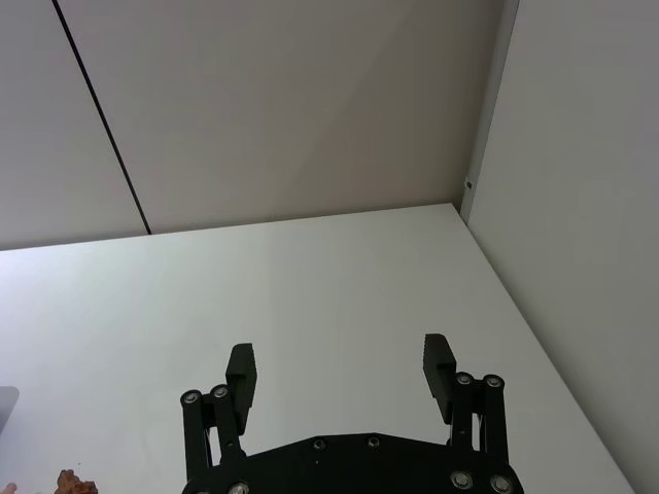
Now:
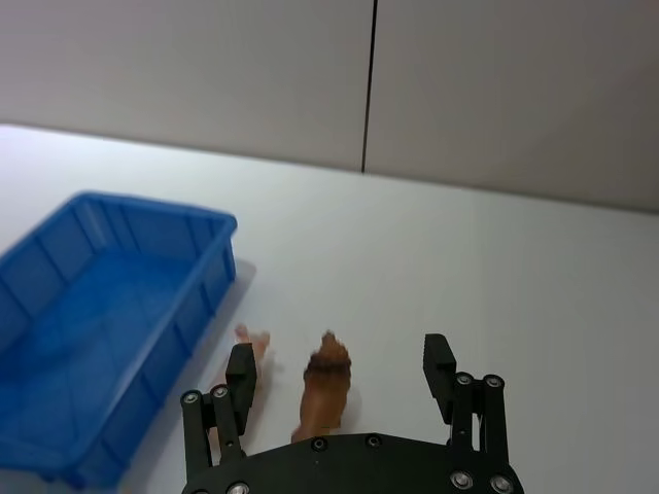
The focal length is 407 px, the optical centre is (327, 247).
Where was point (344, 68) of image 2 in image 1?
[80, 136]
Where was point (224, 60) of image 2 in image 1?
out of view
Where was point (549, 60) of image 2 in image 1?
[279, 93]
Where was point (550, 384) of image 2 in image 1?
[339, 417]
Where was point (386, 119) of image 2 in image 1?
[150, 177]
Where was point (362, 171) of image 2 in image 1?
[149, 232]
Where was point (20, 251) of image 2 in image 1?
out of view
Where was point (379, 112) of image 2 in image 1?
[139, 172]
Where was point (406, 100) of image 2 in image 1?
[161, 155]
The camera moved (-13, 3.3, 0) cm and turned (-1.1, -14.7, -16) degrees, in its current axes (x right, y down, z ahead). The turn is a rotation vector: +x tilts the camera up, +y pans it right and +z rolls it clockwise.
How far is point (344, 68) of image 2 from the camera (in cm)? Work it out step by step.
Match in image 1: (80, 136)
Lens distortion: small
With the camera's turn undone = (80, 136) rotated by (1.1, 14.7, 16) degrees = (240, 95)
Parallax in x = 240 - 344 = -104 px
Pixels from centre = 240 - 327 = -87 px
Depth = (focal length * move right - pixels from centre * move ahead) / parallax = (407 * (-13) - (-87) * 0) / (-104) = (-5291 - 0) / (-104) = -5291 / (-104) = 50.9 cm
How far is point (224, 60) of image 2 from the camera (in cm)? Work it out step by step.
Match in image 1: out of view, so can't triangulate
Depth ≈ 53.3 cm
